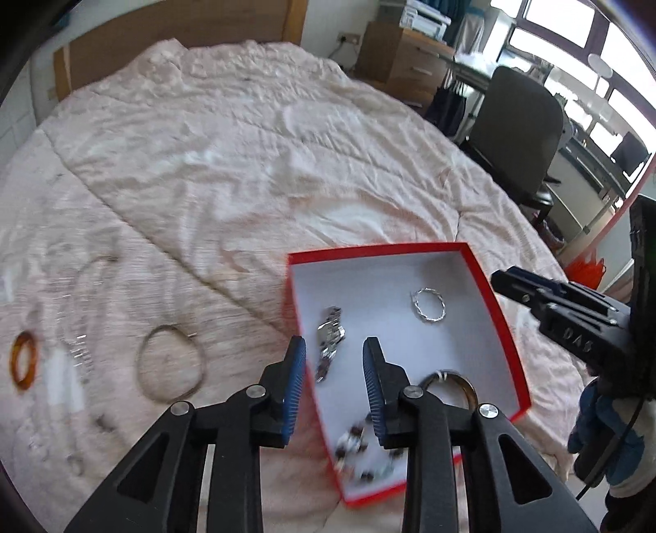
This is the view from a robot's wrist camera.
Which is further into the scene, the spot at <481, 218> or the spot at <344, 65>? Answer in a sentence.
The spot at <344, 65> is farther.

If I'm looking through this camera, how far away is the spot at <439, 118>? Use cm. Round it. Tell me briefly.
125 centimetres, roughly.

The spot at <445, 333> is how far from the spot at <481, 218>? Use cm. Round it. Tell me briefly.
22 centimetres or so.

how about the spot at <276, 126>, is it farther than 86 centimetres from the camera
no

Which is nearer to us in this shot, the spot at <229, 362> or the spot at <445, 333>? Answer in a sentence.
I'd say the spot at <229, 362>.

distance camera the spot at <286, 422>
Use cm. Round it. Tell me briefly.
7 centimetres or so.

